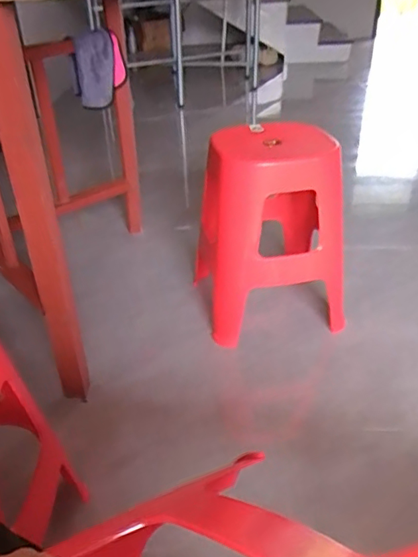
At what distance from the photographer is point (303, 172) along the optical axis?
117.9 cm

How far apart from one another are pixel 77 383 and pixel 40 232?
1.178ft

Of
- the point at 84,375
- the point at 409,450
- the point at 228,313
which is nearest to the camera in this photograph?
the point at 409,450

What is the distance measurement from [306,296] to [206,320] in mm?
295

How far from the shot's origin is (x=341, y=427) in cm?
109.0

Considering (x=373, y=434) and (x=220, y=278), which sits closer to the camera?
(x=373, y=434)

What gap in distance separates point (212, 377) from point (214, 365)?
0.043m

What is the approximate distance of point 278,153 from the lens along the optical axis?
1.280 meters

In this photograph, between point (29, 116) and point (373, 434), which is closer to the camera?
point (29, 116)

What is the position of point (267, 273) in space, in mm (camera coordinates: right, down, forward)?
(142, -9, 1268)

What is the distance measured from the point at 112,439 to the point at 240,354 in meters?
0.401

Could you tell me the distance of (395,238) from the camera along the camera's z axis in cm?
181.6

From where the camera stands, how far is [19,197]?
99.8 cm

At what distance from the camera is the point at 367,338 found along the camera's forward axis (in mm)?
1344

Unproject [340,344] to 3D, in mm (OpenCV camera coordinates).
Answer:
(336, 169, 1330)

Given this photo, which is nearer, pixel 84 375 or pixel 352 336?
pixel 84 375

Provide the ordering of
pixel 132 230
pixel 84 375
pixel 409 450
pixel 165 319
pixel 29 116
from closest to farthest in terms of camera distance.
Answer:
1. pixel 29 116
2. pixel 409 450
3. pixel 84 375
4. pixel 165 319
5. pixel 132 230

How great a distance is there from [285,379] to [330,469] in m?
0.279

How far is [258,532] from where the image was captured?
43.7 cm

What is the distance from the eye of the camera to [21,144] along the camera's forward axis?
37.45 inches

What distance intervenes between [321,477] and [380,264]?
0.883 metres

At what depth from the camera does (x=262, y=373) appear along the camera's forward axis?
4.126 ft

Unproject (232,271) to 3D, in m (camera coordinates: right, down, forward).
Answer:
(0.057, -0.016, 1.295)
